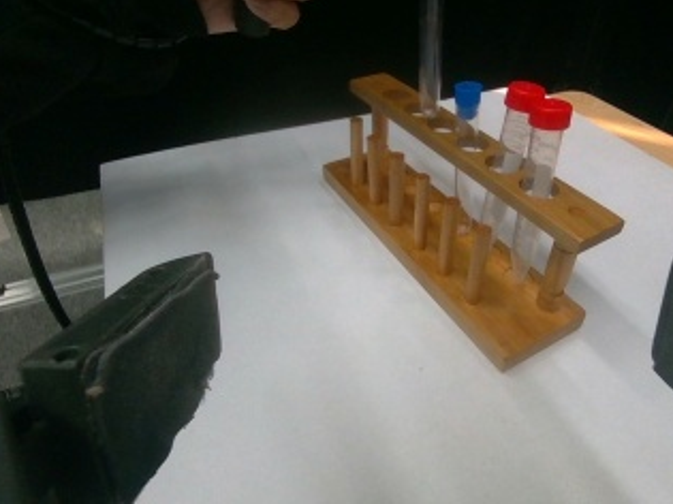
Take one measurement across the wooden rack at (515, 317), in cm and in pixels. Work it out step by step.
Real size ≈ 10.1 cm
Edge pixels: (419, 279), (501, 146)
Size in the image = √((501 − 419)² + (279 − 146)²) = 156 px
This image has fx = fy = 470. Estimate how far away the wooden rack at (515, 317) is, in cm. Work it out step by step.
Distance = focal length × real size ÷ size in the image = 470 × 10.1 ÷ 156 = 30.4 cm
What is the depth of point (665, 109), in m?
1.39
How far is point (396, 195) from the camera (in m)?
0.34
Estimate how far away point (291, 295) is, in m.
0.32
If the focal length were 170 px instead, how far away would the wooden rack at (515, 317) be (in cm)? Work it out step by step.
Distance = focal length × real size ÷ size in the image = 170 × 10.1 ÷ 156 = 11.0 cm
